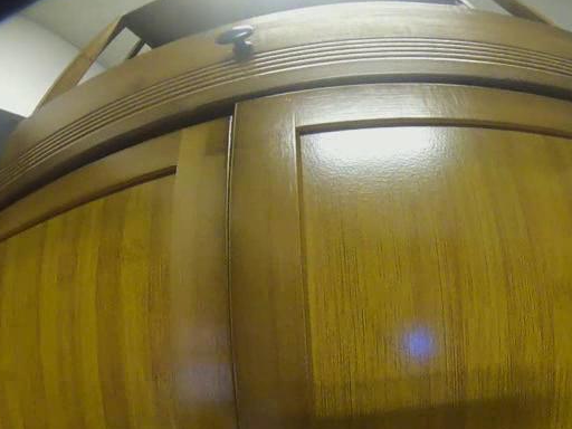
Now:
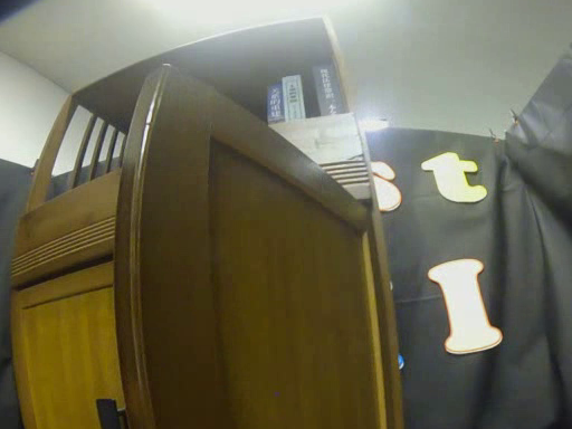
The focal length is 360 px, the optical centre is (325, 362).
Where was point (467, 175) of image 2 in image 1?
hidden
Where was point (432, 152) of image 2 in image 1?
hidden
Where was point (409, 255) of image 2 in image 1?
hidden
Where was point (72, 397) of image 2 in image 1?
[52, 413]
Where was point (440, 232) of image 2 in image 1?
hidden
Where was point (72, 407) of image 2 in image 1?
out of view
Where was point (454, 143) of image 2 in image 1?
hidden
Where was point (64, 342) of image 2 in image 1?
[42, 297]
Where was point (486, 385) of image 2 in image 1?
out of view
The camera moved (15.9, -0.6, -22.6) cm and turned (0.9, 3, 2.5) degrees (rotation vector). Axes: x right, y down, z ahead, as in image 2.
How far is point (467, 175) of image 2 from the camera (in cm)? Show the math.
Same point in image 1: hidden, so can't triangulate
Depth ≈ 106.2 cm
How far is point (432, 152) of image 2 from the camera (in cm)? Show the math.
Same point in image 1: hidden, so can't triangulate
Depth ≈ 109.2 cm
